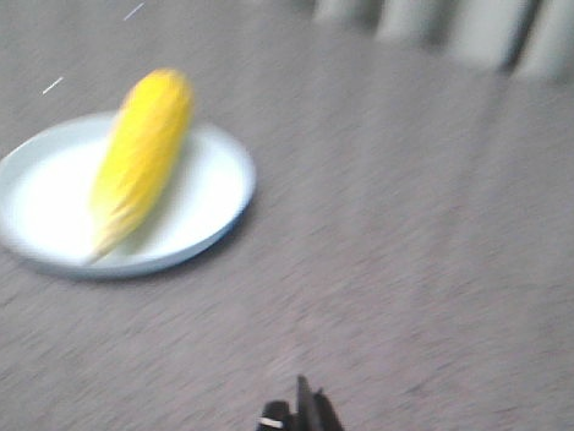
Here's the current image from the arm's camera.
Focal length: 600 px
Range to the corn? Answer: Roughly 42.5cm from the viewpoint.
How much is the width of the corn? Answer: Probably around 4.8cm.
